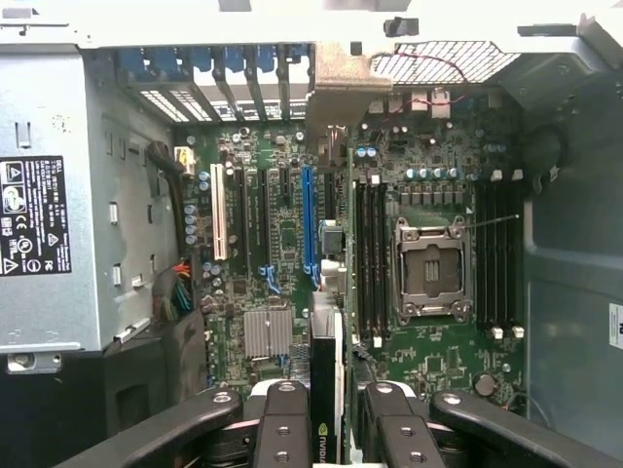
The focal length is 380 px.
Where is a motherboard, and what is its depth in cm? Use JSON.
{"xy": [405, 205], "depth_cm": 36.1}
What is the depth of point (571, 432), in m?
0.310
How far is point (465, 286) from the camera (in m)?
0.366
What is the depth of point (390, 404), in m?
0.099
